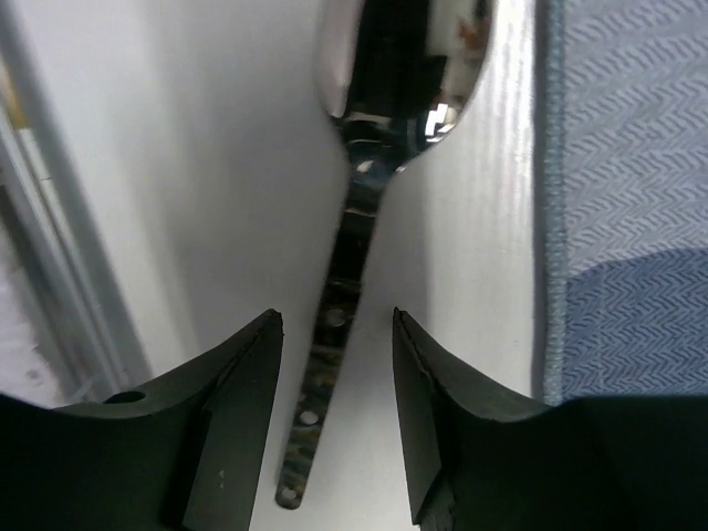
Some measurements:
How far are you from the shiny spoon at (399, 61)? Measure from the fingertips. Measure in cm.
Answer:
8.3 cm
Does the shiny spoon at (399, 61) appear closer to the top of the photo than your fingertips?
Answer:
yes
